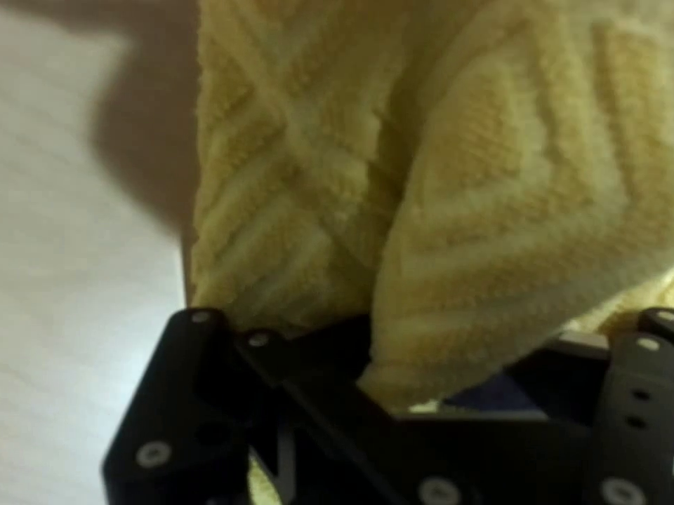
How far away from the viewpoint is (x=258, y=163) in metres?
0.124

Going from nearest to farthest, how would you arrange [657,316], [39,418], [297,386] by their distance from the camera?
1. [297,386]
2. [657,316]
3. [39,418]

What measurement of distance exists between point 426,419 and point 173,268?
8.2cm

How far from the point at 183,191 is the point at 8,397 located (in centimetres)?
7.7

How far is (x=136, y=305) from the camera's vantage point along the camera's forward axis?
0.467ft

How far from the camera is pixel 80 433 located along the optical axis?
14.9 centimetres

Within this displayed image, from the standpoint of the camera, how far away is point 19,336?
138 mm

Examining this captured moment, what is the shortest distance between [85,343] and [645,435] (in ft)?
0.437

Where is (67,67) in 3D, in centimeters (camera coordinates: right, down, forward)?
(-6.6, -4.5, 12.3)

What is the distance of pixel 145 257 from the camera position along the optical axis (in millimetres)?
139

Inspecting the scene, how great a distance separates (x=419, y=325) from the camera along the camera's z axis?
113 mm

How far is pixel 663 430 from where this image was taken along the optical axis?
0.084 m

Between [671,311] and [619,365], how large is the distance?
0.113 ft

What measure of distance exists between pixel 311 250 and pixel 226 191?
0.085ft

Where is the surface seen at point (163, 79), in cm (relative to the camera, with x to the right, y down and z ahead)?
(-4.4, -4.4, 12.8)

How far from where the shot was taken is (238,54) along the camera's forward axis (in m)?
0.118

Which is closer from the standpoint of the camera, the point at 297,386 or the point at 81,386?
the point at 297,386

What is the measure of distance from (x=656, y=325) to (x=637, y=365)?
23 millimetres

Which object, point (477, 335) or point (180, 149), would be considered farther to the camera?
point (180, 149)

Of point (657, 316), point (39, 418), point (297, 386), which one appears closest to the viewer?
point (297, 386)

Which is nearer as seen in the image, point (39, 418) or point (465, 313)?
point (465, 313)

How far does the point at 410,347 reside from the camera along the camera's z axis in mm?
113

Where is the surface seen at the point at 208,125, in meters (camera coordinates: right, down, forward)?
(-0.031, -0.031, 0.124)
